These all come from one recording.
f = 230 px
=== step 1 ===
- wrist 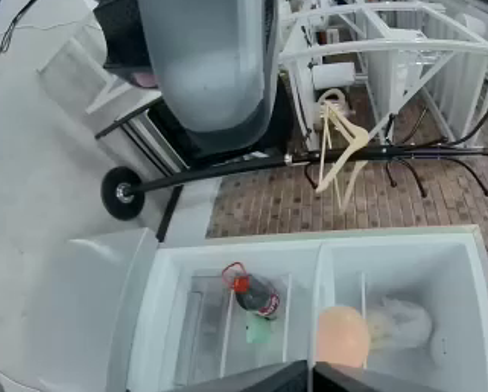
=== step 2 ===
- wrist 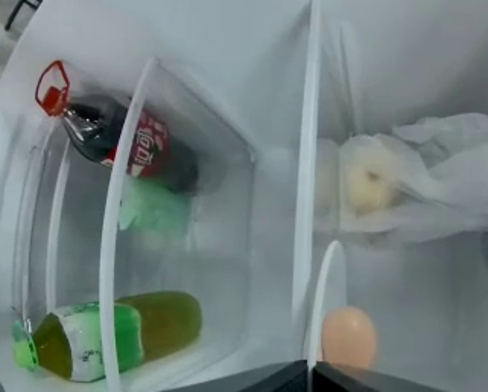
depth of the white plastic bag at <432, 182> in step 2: 17.1 centimetres.
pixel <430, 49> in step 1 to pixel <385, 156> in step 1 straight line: 51.9 centimetres.
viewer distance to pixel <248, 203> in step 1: 142.3 centimetres.
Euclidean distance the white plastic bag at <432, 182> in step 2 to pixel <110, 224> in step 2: 31.4 centimetres.
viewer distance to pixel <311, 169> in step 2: 13.6 centimetres.
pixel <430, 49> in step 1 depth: 68.5 centimetres.
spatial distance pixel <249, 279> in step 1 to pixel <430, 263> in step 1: 48.2 centimetres.
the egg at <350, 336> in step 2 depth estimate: 11.8 centimetres.
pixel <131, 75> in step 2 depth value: 32.0 centimetres.
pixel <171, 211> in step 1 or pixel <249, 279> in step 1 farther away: Pixel <171, 211> in step 1.
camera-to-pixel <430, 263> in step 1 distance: 41.4 centimetres.
